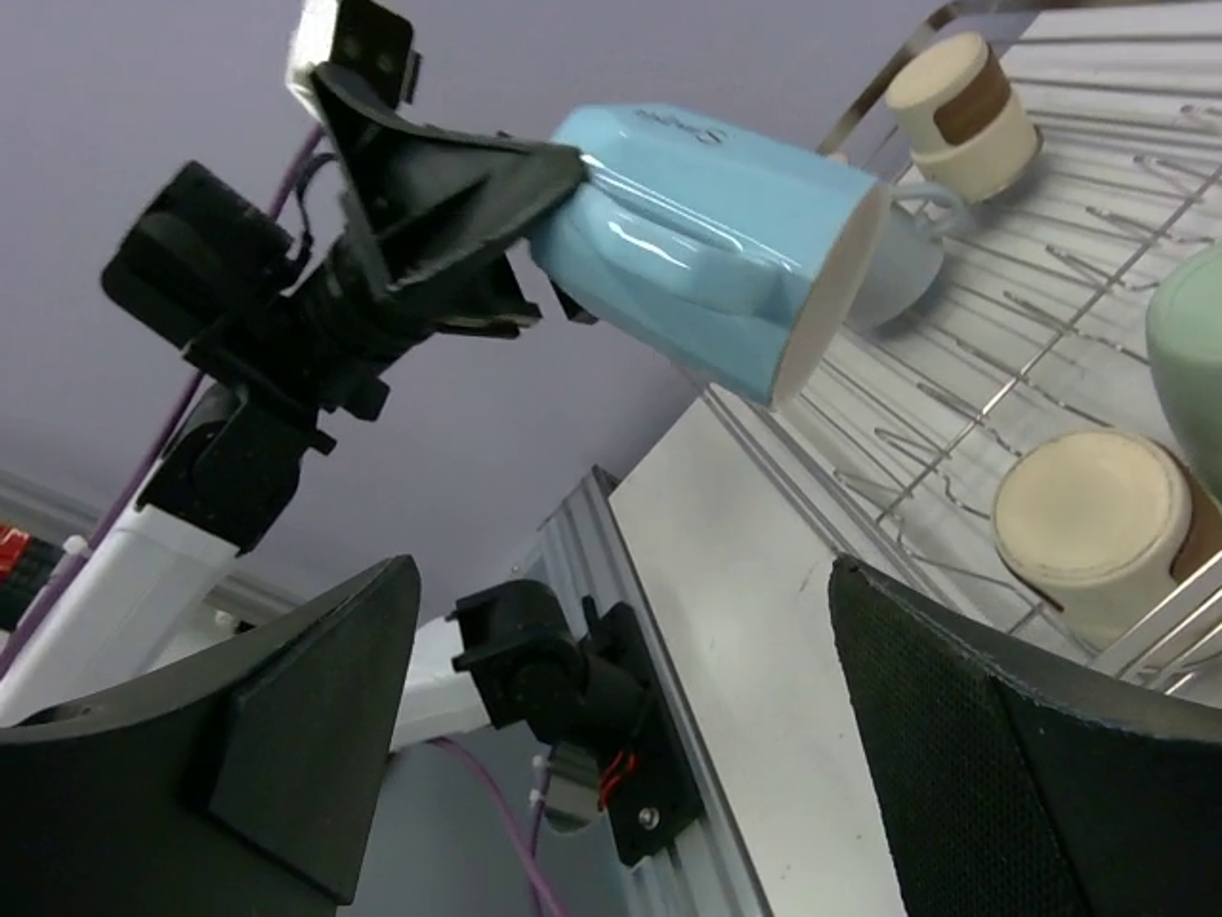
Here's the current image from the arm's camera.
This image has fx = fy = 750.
Could a parallel gripper set to 3 inches close around the held mug at pixel (707,239)? Return a boolean. false
Which is the far one, the held mug at pixel (707,239) or the rack at pixel (993,363)? the rack
